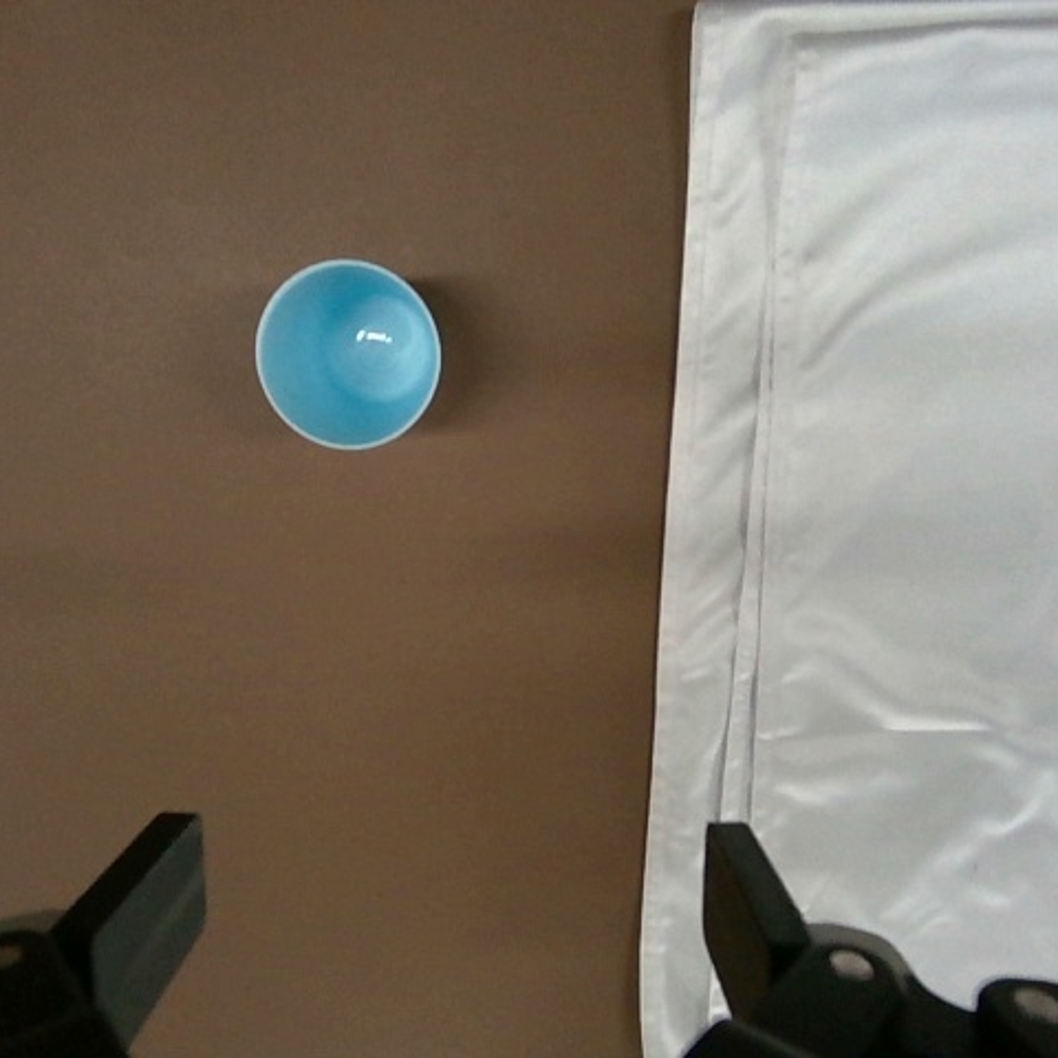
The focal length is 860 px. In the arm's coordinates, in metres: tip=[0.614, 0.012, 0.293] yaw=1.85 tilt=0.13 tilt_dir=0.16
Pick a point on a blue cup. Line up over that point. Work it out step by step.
Blue cup: pixel (349, 355)
Spot straight below the gripper: (499, 532)
Gap right in the picture ≈ -0.074 m
Gap up in the picture ≈ 0.093 m
Picture right, in the arm's axes = (cos(yaw), sin(yaw)) = (cos(1.85), sin(1.85)) = (-0.276, 0.961)
Picture up, in the arm's axes = (-sin(yaw), cos(yaw)) = (-0.961, -0.276)
Move = gap right × picture right + gap up × picture up = -0.074 × (-0.276, 0.961) + 0.093 × (-0.961, -0.276) = (-0.069, -0.097) m
Goal = tip + move = (0.614, 0.012) + (-0.069, -0.097) = (0.545, -0.085) m
Distance to move = √((-0.069)² + (-0.097)²) = 0.119 m
Lined up before moving (within 0.02 m)? 0.119 ≥ 0.02, so no
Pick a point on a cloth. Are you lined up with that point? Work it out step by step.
Cloth: pixel (964, 505)
Spot straight below the gripper: (499, 532)
Gap right in the picture ≈ 0.244 m
Gap up in the picture ≈ 0.012 m
Picture right, in the arm's axes = (cos(yaw), sin(yaw)) = (cos(1.85), sin(1.85)) = (-0.276, 0.961)
Picture up, in the arm's axes = (-sin(yaw), cos(yaw)) = (-0.961, -0.276)
Move = gap right × picture right + gap up × picture up = 0.244 × (-0.276, 0.961) + 0.012 × (-0.961, -0.276) = (-0.079, 0.231) m
Goal = tip + move = (0.614, 0.012) + (-0.079, 0.231) = (0.535, 0.243) m
Distance to move = √((-0.079)² + 0.231²) = 0.244 m
Lined up (within 0.02 m)? 0.244 ≥ 0.02, so no
